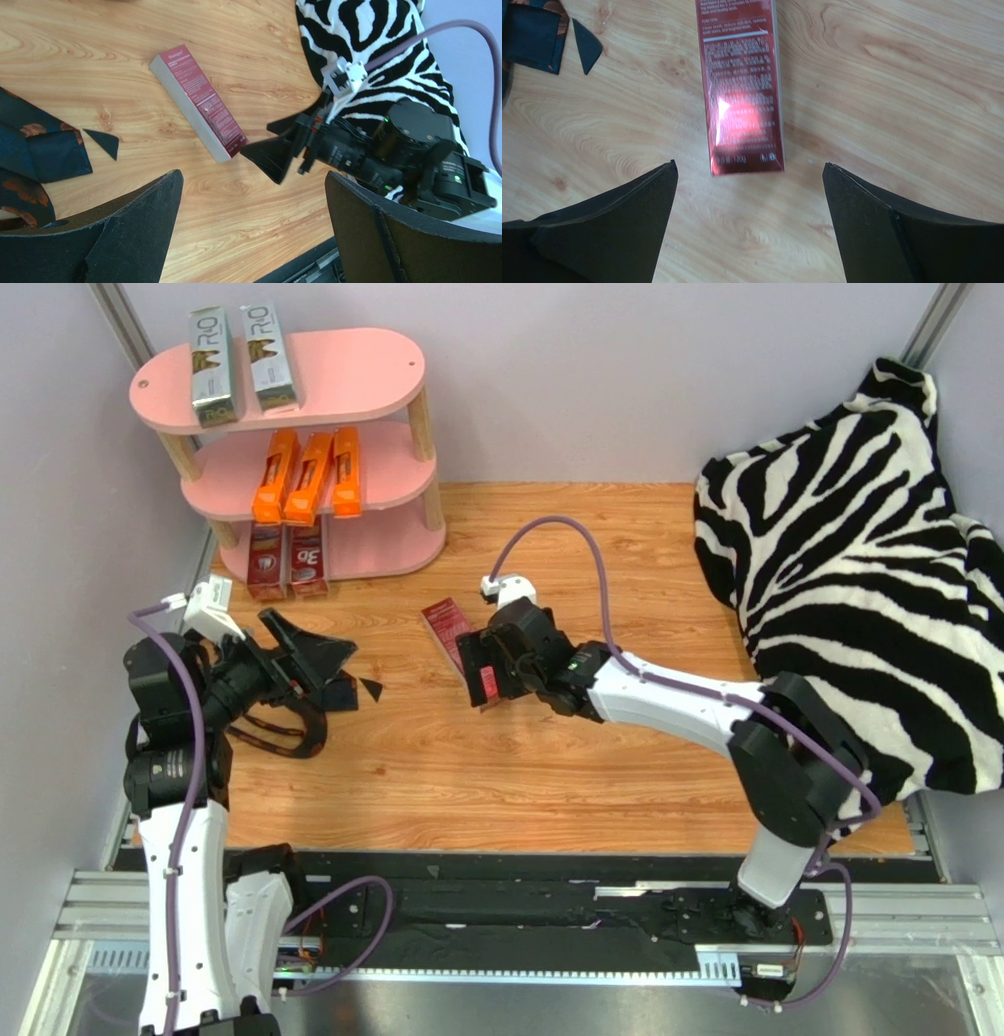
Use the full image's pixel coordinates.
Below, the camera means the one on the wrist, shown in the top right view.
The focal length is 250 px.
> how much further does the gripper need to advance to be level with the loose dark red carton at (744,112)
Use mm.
I'd say 51 mm.
